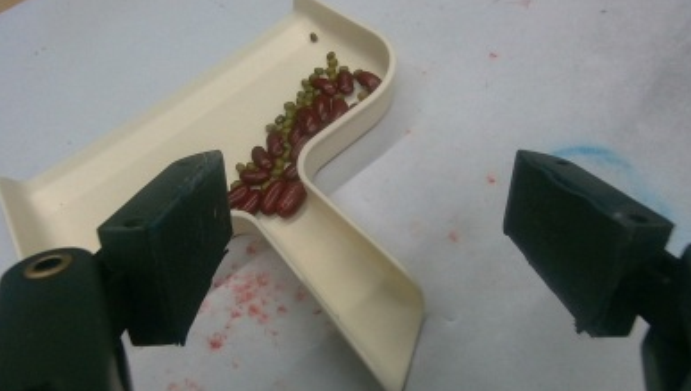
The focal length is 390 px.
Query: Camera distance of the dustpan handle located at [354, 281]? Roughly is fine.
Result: Close to 14 centimeters.
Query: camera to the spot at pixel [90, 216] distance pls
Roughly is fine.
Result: Approximately 18 centimeters.
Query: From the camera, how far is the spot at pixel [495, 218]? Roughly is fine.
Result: Maybe 14 centimeters.
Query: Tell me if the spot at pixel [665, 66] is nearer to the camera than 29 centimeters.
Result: Yes
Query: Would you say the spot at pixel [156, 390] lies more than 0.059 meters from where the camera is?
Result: Yes
